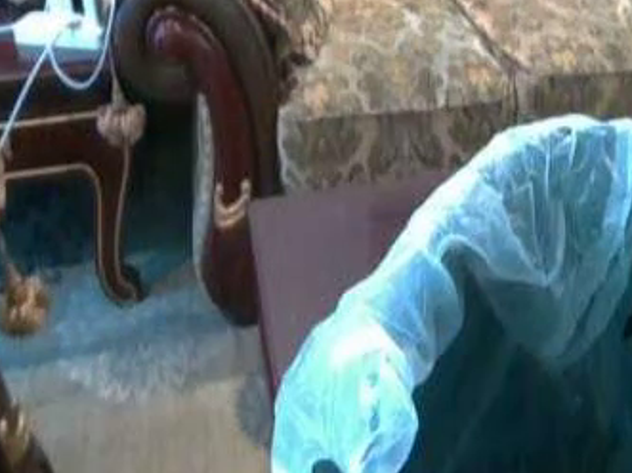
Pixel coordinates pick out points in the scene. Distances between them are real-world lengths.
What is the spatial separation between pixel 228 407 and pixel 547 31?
97.0cm

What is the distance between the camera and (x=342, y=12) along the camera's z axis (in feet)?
5.179

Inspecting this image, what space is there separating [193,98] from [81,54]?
23.1cm

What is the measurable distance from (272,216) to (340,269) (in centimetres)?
14.3

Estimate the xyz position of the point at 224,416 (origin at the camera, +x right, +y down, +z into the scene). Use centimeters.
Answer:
(-19.6, 28.9, 132.1)

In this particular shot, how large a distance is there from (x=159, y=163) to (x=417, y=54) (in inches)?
24.00

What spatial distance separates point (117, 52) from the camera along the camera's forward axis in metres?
1.216

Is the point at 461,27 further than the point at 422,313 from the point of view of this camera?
Yes

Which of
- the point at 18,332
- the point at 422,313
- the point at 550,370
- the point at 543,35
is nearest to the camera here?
the point at 422,313

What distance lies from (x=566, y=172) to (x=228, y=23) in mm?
1069

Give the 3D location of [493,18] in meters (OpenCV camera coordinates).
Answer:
(0.441, -0.407, 1.540)

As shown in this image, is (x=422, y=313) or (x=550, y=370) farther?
(x=550, y=370)

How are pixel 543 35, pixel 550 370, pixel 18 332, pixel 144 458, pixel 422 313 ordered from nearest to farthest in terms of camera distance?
pixel 422 313 < pixel 550 370 < pixel 18 332 < pixel 144 458 < pixel 543 35

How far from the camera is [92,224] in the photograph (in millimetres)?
1531

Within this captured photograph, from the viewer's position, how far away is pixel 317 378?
190mm

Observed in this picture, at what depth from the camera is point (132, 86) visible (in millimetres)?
1259

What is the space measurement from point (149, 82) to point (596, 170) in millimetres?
1126

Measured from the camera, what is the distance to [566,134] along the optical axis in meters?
0.231

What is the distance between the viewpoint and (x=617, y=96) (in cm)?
135.8

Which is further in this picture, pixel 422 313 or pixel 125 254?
pixel 125 254

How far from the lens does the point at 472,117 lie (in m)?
1.327

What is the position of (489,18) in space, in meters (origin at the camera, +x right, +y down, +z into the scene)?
(0.433, -0.408, 1.545)

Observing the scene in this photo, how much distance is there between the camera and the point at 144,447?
4.175ft
